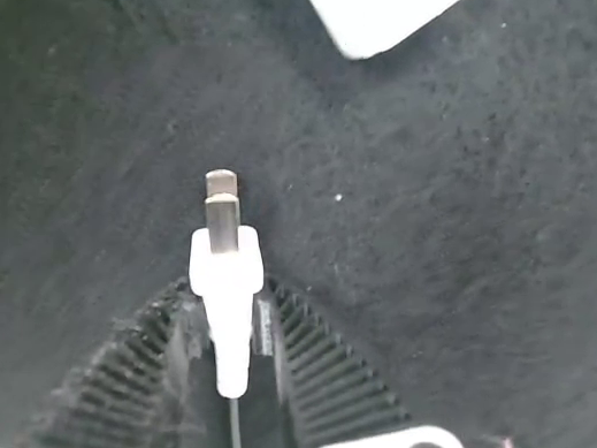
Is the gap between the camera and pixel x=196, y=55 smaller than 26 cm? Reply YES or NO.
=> YES
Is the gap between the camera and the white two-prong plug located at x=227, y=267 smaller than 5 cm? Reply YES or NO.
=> NO
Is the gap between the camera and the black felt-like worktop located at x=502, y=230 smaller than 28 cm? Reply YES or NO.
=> YES
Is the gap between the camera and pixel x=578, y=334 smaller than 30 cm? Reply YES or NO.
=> YES
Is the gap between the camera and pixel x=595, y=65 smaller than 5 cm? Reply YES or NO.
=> NO
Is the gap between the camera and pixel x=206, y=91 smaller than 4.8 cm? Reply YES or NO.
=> NO
